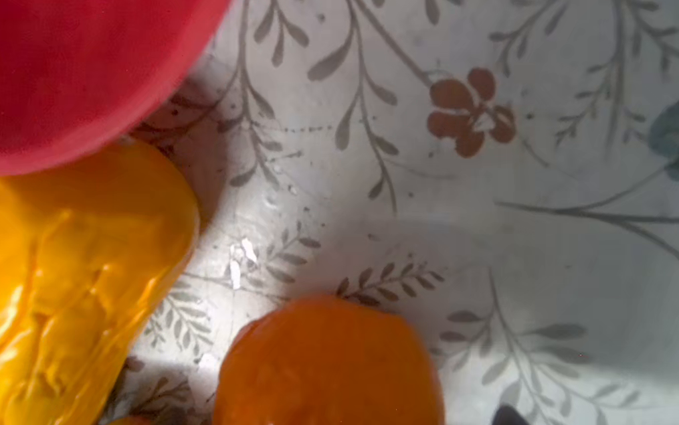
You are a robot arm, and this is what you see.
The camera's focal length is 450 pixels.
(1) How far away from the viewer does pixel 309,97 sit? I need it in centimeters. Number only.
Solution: 10.4
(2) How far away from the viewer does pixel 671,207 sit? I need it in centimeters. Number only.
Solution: 9.8
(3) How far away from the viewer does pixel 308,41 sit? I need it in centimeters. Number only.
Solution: 10.0
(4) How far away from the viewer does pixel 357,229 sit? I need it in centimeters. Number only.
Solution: 11.3
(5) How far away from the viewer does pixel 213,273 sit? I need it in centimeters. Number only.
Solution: 12.5
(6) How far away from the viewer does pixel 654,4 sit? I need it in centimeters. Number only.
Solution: 8.6
